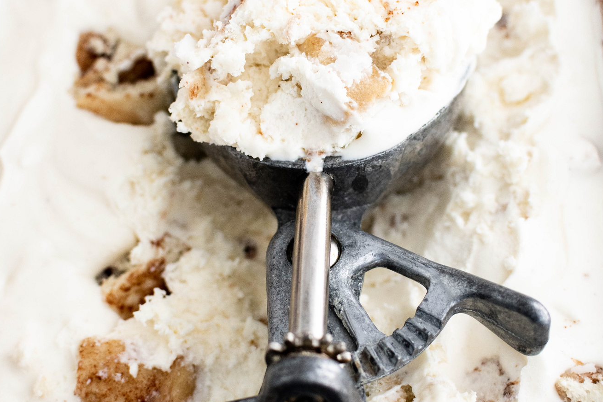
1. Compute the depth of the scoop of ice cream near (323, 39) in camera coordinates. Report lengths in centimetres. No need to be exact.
About 28 cm
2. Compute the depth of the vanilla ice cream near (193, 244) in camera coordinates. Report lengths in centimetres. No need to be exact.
About 31 cm
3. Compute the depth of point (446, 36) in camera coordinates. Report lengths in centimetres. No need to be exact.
About 29 cm
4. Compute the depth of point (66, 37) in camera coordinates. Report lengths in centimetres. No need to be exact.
About 34 cm
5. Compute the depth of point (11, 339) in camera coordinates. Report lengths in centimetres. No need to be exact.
About 31 cm
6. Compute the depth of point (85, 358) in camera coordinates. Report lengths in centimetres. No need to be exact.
About 30 cm
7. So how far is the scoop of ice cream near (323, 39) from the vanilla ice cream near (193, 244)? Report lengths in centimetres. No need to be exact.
About 6 cm
